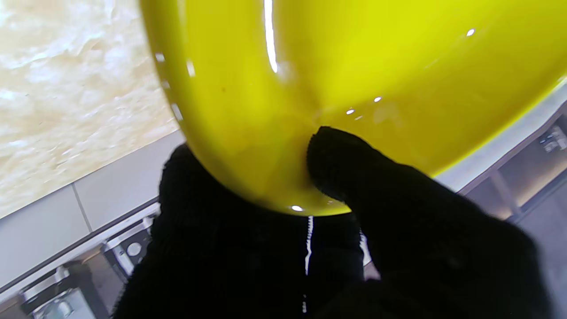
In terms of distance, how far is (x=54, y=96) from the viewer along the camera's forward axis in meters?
0.219

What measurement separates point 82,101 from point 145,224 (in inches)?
9.34

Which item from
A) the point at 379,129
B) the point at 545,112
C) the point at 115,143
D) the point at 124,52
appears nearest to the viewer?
the point at 379,129

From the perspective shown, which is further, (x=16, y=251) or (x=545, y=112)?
(x=545, y=112)

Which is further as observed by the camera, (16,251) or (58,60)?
(16,251)

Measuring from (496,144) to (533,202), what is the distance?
162 mm

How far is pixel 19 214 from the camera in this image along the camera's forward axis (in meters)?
0.394

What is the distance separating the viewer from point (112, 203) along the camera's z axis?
0.409m

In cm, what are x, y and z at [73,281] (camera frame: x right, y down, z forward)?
(-31.0, 19.1, 37.1)

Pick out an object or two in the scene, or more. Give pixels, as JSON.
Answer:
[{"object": "yellow bowl", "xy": [354, 89]}]

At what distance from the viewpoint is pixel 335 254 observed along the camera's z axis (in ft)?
0.341

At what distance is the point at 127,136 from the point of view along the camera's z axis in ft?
1.201

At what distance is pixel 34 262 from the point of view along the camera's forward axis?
0.375m

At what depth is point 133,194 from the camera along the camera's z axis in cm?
41.7

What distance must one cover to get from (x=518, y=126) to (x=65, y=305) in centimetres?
104.2

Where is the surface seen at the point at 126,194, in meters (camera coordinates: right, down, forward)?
(-0.252, 0.062, 0.415)

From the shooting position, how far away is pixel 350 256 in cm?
10.4

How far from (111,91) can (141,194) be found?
0.707 ft
